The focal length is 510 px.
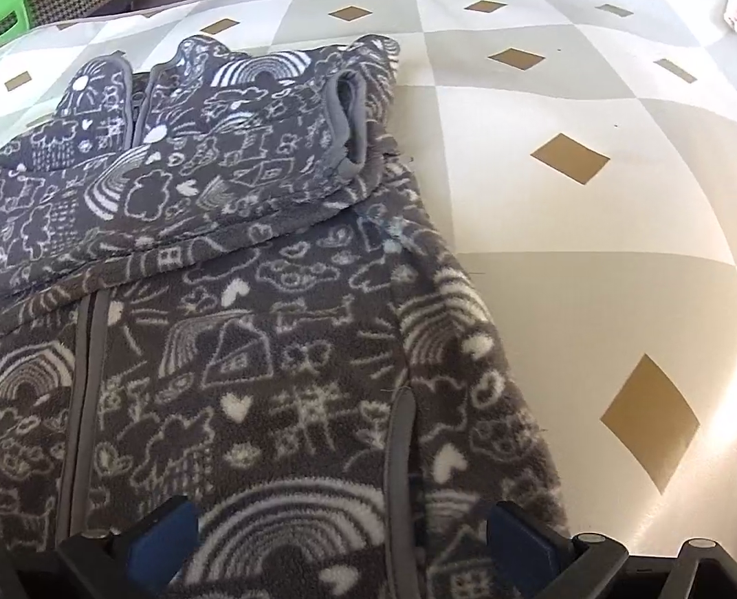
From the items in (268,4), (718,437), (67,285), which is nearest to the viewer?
(718,437)

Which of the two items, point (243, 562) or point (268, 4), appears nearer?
point (243, 562)

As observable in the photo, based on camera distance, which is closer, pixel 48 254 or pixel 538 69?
pixel 48 254

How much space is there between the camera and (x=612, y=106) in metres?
0.341

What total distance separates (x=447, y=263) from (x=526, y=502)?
0.101 metres

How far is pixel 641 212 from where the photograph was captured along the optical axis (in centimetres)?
25.8

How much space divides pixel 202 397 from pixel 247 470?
3.8 centimetres

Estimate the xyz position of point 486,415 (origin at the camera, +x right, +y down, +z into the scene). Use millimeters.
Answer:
(41, 39, 169)

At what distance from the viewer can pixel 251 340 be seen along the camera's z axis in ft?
0.661

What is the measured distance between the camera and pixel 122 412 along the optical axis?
0.193 m

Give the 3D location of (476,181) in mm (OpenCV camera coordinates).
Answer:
(61, -68, 279)

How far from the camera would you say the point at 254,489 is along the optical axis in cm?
16.1

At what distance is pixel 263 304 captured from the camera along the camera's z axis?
225mm

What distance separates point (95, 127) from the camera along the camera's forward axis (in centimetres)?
33.9

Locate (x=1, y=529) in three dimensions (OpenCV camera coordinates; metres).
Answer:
(-0.152, 0.089, 0.155)

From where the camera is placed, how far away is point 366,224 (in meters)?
0.242

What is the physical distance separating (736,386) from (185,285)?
268mm

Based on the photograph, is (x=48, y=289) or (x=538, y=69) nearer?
(x=48, y=289)

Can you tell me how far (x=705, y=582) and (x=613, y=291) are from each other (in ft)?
0.563

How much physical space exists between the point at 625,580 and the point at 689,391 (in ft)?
0.507

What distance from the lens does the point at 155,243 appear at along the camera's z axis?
0.240 m

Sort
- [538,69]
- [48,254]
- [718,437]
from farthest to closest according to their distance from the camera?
[538,69], [48,254], [718,437]

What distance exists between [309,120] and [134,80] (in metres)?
0.165
